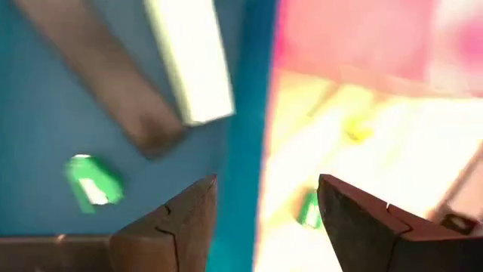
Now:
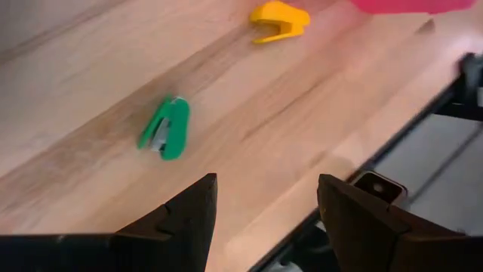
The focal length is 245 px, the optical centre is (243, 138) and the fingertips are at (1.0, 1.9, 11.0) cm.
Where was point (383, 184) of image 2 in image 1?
[462, 221]
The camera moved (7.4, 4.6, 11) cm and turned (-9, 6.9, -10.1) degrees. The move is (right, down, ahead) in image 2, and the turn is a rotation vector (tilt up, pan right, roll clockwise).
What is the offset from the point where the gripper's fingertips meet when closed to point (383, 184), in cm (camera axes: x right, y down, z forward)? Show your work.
In image 1: (462, 221)
Lens distortion: small, but there's too little parallax to triangulate reliably
Depth ~ 23.3 cm
Right of the camera = (x - centre x) * depth / focal length = (383 - 243) * 23.3 / 245 = 13.3 cm
Down from the camera = (y - centre y) * depth / focal length = (184 - 138) * 23.3 / 245 = 4.4 cm
From the fingertips = (right, down, depth) - fingertips = (13.3, 4.4, 23.3) - (1.0, 1.9, 11.0) = (12.3, 2.5, 12.3) cm
Would the fingertips close on that exact spot? no
